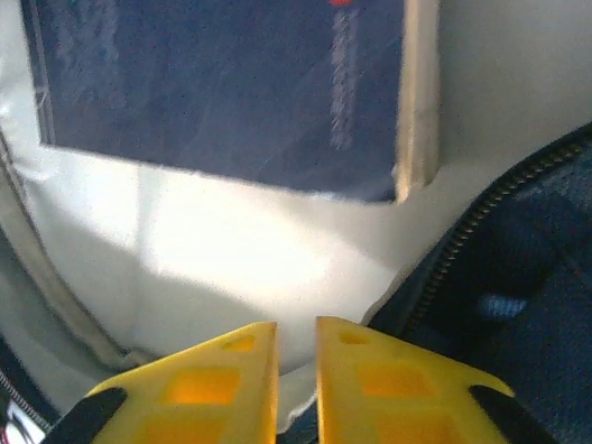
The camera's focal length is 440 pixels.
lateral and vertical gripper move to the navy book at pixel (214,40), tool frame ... 1.8 cm to the left, 5.8 cm up
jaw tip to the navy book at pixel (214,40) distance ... 6.6 cm
